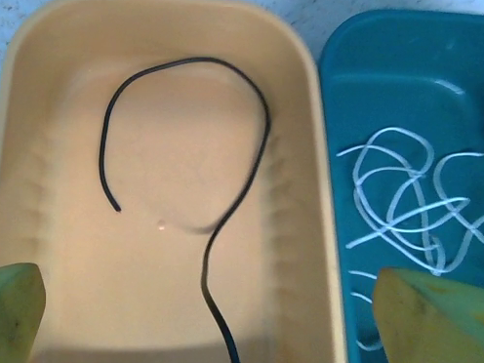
> need to line up on the yellow bin located at (127, 317), how much each way
In inches, please. Answer in a sentence.
In its own frame, the gripper should go toward the yellow bin located at (127, 317) by 1.8 in to the left and 4.6 in down.
> Q: lateral offset of the teal plastic bin located at (430, 74) from the end effector's fingertips. In inches, please. Answer in a sentence.
Lining my fingers up with the teal plastic bin located at (430, 74) takes a sideways move of 6.6 in to the right.
> How far does the arm still need to advance before the fingertips are even with the yellow bin located at (127, 317), in inches? Answer in a sentence.
The along-axis distance from the fingertips to the yellow bin located at (127, 317) works out to 3.3 in.
> How far away does the teal plastic bin located at (430, 74) sit from the point where this was shot, in inches? Answer in a sentence.
Relative to the camera, the teal plastic bin located at (430, 74) sits at a depth of 11.2 in.
